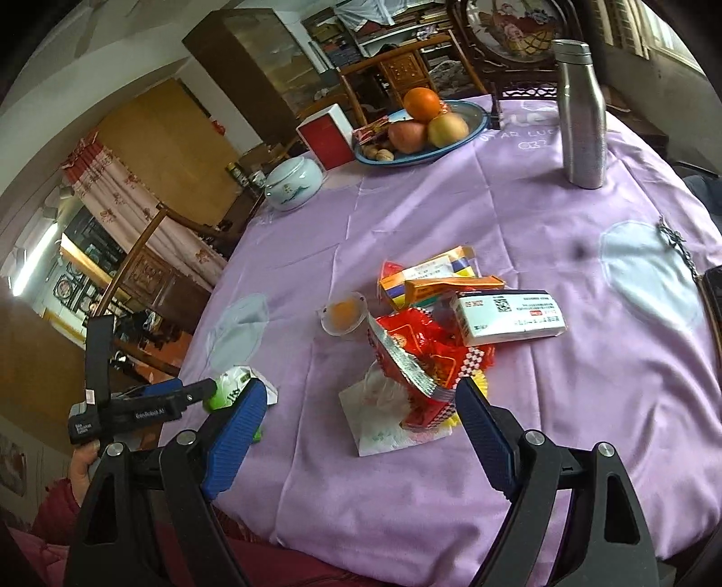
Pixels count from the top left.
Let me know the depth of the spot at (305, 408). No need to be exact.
29 cm from the camera.
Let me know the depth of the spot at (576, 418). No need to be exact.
16 cm from the camera.
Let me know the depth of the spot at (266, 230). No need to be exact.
58 cm from the camera.
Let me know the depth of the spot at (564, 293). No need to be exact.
22 cm from the camera.
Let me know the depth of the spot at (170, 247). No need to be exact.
156 cm from the camera.
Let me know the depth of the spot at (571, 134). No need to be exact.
23 cm from the camera.
